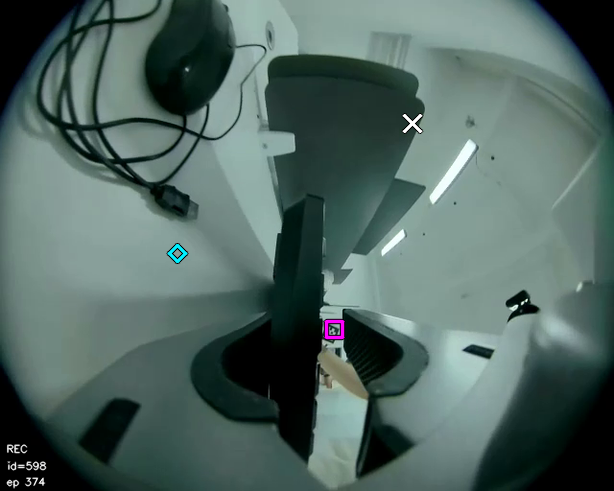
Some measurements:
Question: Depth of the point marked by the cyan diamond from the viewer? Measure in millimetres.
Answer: 83

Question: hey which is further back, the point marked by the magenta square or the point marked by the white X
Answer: point marked by the magenta square

